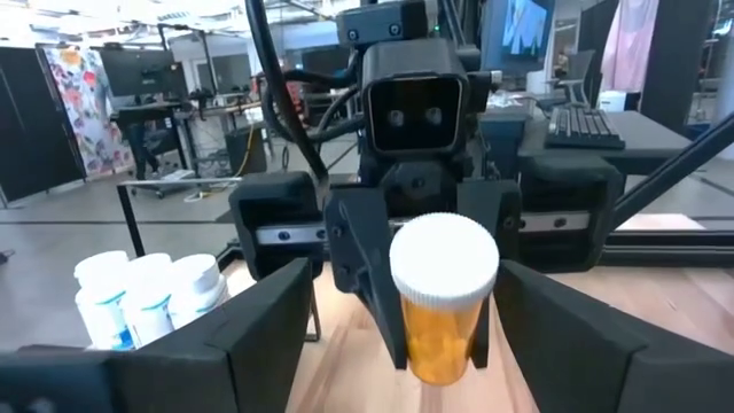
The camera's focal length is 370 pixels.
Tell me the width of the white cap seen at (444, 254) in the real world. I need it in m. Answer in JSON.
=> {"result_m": 0.026}
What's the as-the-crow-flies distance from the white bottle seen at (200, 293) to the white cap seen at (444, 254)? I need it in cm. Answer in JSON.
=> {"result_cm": 26.6}
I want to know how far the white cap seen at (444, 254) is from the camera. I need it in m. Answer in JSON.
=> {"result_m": 0.093}
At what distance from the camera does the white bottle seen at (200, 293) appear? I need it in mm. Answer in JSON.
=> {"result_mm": 301}
